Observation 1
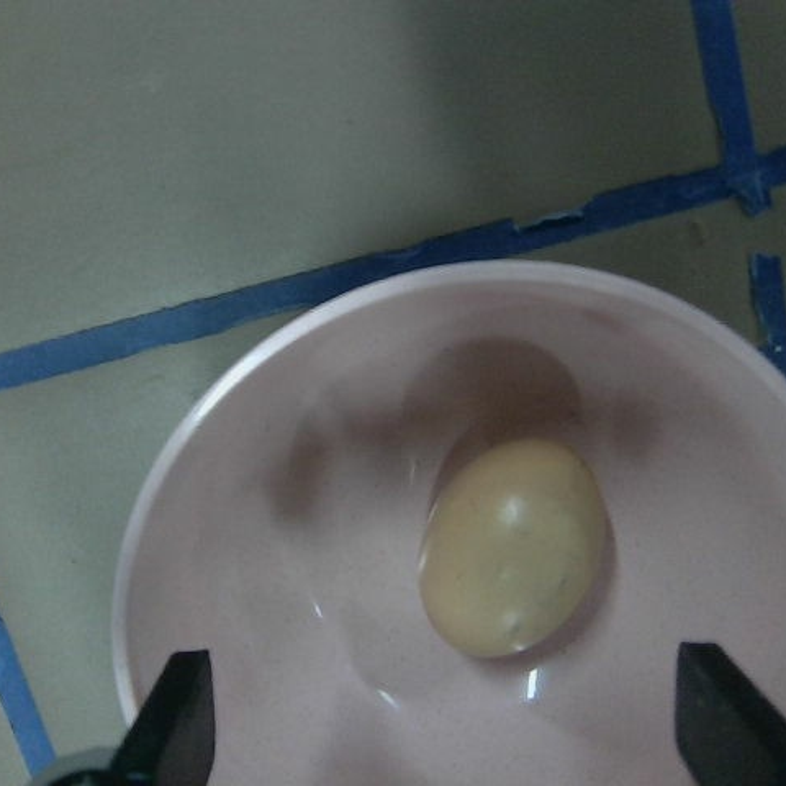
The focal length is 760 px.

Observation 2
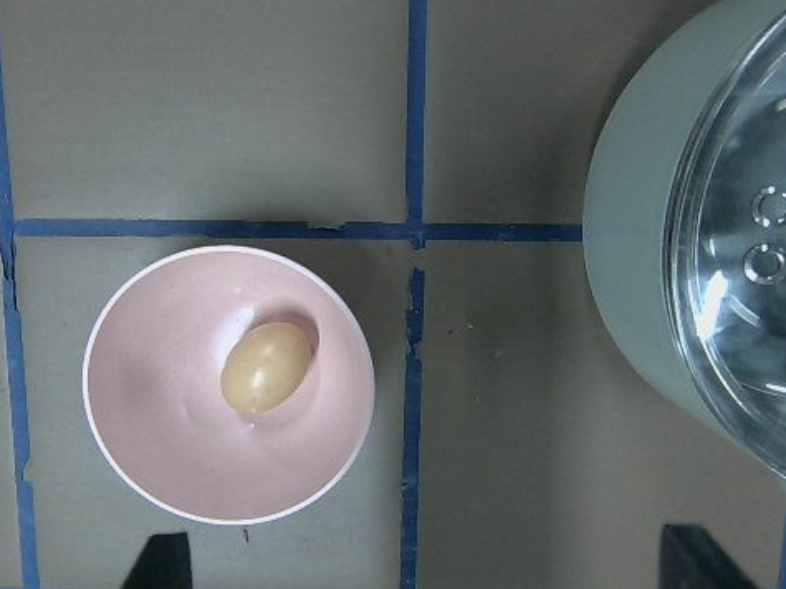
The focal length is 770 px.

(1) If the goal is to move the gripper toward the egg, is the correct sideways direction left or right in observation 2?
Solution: left
